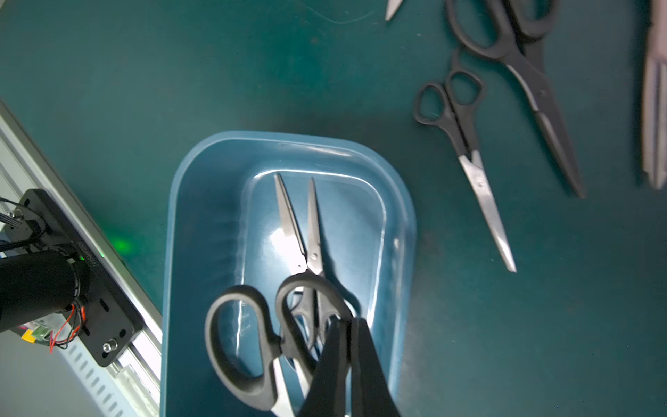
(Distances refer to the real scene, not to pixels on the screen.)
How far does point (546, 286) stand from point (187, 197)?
0.910 feet

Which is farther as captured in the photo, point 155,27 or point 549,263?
point 155,27

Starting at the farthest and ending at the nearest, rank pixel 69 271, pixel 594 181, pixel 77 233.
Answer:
pixel 77 233, pixel 69 271, pixel 594 181

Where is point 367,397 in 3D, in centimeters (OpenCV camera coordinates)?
(0.7, 4.3, 5.6)

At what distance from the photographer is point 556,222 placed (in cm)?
18.0

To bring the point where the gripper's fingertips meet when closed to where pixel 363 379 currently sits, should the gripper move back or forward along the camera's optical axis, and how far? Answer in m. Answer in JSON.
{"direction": "back", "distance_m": 0.034}

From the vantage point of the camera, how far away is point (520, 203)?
0.603ft

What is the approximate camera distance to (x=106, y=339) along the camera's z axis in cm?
24.4

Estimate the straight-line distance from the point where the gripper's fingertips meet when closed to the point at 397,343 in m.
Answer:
0.080

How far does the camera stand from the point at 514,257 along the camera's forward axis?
18.6cm

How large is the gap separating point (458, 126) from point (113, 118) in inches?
13.81

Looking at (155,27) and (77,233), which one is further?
(77,233)

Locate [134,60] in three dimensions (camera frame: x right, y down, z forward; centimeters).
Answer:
(-21.4, -14.2, 24.7)

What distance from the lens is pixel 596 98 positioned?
17.1cm

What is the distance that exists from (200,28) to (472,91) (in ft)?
0.846

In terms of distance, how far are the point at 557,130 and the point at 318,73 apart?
0.632 feet

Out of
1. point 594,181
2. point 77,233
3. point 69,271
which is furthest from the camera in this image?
point 77,233

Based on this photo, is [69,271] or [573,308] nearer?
[573,308]

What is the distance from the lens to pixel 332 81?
207 millimetres

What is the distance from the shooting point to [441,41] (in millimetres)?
189

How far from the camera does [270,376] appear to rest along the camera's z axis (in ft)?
0.323

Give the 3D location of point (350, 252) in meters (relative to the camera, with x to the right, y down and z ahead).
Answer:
(0.012, 0.039, 0.211)

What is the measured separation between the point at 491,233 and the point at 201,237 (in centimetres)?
23.0

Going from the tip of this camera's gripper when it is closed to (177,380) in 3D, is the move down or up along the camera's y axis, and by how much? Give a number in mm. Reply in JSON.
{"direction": "down", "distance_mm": 70}

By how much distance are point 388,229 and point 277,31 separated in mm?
196

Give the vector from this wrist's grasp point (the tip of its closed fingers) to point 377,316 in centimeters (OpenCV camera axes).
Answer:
(3.5, 4.0, 10.9)

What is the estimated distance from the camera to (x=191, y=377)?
18.3 cm
